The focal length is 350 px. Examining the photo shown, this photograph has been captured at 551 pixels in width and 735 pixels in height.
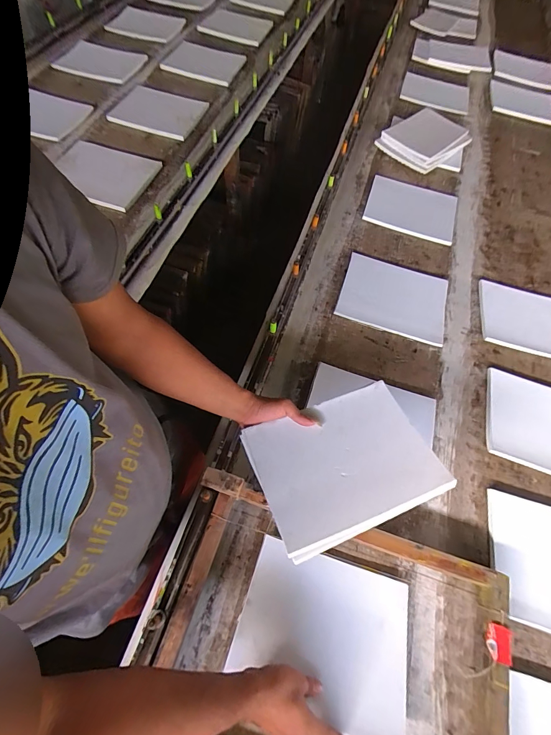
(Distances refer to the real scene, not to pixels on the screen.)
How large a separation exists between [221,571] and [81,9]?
1.840 meters

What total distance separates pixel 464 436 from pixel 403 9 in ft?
6.059

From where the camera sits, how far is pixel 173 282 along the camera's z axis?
131.3 cm

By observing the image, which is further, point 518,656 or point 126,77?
point 126,77

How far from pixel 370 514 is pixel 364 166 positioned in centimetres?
103.9

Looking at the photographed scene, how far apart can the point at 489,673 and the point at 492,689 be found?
18 mm

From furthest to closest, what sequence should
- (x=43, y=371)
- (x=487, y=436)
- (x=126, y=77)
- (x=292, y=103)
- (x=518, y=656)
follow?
(x=292, y=103) > (x=126, y=77) > (x=487, y=436) > (x=518, y=656) > (x=43, y=371)

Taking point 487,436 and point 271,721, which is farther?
point 487,436

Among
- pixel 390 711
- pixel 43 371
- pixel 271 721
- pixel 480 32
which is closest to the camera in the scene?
pixel 43 371

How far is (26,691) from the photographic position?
33.6 centimetres

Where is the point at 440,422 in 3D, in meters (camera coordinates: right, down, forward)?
(0.356, 0.119, 0.756)

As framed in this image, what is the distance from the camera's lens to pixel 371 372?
0.793 metres

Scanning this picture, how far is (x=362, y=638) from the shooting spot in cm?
55.8

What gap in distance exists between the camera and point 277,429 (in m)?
0.611

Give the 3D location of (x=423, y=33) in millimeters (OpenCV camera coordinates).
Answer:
(612, -1376, 1444)

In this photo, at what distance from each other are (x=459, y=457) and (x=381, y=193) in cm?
76.5

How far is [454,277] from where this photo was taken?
3.107 feet

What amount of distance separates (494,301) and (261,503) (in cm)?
78.7

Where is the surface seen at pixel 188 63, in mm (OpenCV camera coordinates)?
(-312, -1092, 1259)

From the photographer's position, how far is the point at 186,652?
534 mm

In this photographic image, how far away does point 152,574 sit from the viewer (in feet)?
2.134

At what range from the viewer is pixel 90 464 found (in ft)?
1.183
